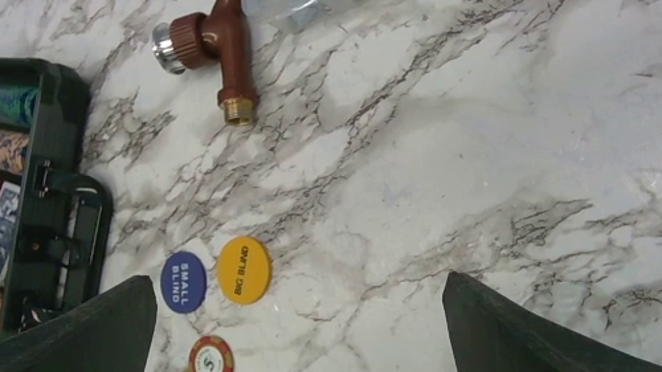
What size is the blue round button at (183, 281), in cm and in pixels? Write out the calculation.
True size ~ 4.6 cm
Edge pixels: (183, 252), (183, 313)
Apparent size = 313 - 252 = 61 px
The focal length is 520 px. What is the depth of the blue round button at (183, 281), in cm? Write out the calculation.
Depth = focal length * true size / apparent size = 520 * 4.6 / 61 = 39.2 cm
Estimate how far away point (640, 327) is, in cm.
23.8
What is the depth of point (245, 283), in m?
0.36
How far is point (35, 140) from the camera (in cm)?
43.8
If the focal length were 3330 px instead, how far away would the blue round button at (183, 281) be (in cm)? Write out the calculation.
Depth = focal length * true size / apparent size = 3330 * 4.6 / 61 = 251.1 cm
